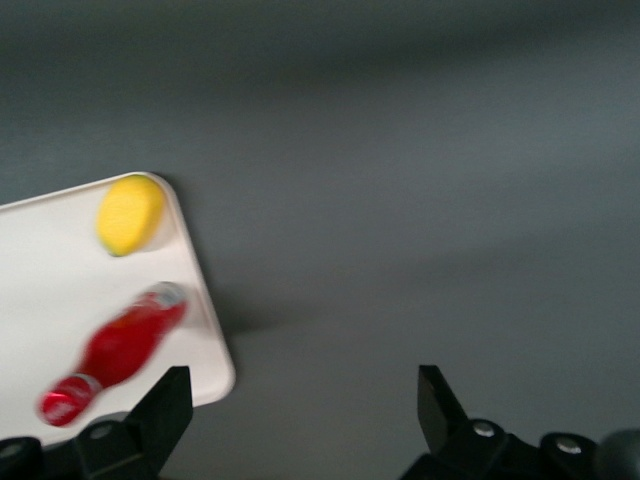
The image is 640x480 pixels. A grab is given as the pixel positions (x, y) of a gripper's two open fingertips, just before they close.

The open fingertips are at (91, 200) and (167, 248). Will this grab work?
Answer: Yes

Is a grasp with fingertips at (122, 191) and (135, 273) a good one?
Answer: No

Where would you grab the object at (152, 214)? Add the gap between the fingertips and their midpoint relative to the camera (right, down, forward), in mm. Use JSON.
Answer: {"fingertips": [[98, 196], [170, 233]], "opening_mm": 78, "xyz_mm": [-188, -25, 382]}

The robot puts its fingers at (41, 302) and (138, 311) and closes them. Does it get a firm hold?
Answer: No

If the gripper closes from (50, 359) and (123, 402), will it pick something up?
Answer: Yes

